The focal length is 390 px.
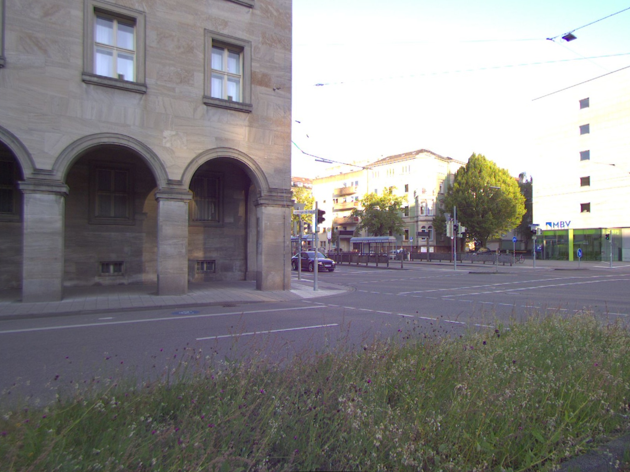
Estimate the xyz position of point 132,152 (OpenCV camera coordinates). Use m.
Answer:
(-6.16, -2.73, 13.39)

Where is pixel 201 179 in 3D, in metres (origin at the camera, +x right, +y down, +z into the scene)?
(-5.06, -2.43, 17.49)

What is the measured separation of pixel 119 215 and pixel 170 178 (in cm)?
411

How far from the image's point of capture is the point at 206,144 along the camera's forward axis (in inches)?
550

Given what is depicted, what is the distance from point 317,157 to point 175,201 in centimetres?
2010

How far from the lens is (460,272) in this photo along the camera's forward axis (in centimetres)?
2266

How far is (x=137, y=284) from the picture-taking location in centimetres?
1491

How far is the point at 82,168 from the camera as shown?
1516 cm

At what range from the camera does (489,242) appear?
73.0 meters

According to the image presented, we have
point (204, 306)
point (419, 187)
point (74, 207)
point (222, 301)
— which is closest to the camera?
point (204, 306)

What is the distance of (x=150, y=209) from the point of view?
53.3ft

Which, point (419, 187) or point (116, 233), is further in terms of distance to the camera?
point (419, 187)

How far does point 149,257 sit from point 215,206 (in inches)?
139

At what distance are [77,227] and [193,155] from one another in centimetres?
550

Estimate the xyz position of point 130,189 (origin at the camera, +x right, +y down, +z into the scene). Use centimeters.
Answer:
(-741, -180, 1589)

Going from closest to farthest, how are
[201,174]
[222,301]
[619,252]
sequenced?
1. [222,301]
2. [201,174]
3. [619,252]

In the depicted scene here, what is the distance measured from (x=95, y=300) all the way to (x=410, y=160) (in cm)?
5906

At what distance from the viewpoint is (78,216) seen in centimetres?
1505

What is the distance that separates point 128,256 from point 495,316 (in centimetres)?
1367

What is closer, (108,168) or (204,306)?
(204,306)

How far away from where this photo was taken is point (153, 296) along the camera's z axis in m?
12.3

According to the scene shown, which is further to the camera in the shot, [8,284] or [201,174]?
[201,174]

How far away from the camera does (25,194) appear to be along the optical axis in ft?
37.7
